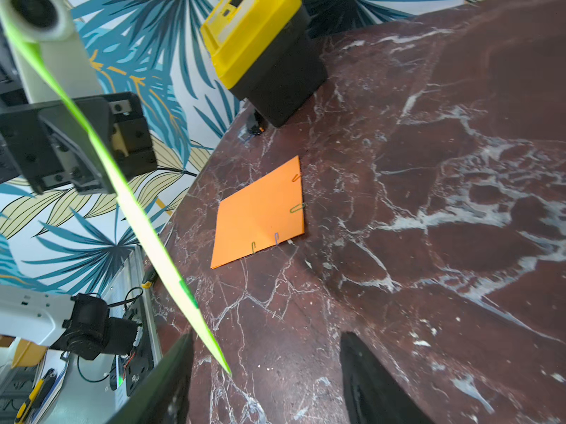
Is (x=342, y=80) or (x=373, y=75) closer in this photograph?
(x=373, y=75)

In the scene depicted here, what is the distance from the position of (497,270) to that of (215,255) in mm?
396

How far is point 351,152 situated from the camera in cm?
36.4

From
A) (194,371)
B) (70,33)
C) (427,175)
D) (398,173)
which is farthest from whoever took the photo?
(194,371)

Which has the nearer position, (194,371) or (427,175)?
(427,175)

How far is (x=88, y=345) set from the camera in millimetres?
395

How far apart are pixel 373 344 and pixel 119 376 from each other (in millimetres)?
522

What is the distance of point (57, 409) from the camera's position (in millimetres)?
571

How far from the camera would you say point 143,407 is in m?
0.059

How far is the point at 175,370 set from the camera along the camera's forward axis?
76mm

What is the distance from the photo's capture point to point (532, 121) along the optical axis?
0.811 ft

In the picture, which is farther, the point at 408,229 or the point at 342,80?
the point at 342,80

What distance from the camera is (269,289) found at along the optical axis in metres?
0.351

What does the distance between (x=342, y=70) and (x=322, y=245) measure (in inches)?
12.96

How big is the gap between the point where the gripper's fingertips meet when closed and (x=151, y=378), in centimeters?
4.2

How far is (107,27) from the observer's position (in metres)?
0.513

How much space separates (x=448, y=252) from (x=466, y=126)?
0.140 metres

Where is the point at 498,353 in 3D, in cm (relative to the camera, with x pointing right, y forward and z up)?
(16.4, 19.7, -10.1)

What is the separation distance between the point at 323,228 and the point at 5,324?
488mm

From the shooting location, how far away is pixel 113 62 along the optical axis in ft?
1.776

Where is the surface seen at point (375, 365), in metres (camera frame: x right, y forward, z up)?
(0.028, 0.077, -0.045)

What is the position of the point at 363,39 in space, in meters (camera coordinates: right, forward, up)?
(0.151, 0.463, 0.307)

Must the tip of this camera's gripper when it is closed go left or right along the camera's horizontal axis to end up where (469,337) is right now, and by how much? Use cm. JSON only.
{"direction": "right", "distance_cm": 15.9}

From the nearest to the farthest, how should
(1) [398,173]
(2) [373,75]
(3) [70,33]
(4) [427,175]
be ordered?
1. (3) [70,33]
2. (4) [427,175]
3. (1) [398,173]
4. (2) [373,75]

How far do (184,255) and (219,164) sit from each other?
9.14 inches

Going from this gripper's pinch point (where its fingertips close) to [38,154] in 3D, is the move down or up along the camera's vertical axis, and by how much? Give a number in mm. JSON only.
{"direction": "up", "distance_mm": 91}

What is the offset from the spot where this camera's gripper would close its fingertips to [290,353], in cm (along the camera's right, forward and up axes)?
(1.5, 19.6, -10.9)
